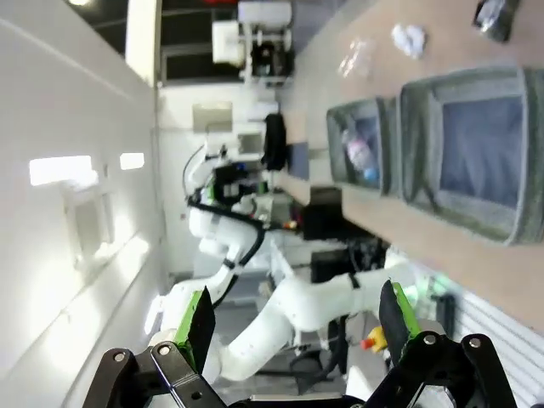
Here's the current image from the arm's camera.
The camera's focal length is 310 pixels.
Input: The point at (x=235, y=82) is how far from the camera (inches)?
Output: 203.1
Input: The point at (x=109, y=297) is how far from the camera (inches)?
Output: 108.7
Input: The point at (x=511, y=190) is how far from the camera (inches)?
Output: 13.7
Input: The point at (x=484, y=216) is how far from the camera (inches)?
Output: 16.0
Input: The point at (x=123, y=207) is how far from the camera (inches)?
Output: 136.2
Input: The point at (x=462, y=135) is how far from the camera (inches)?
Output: 17.3
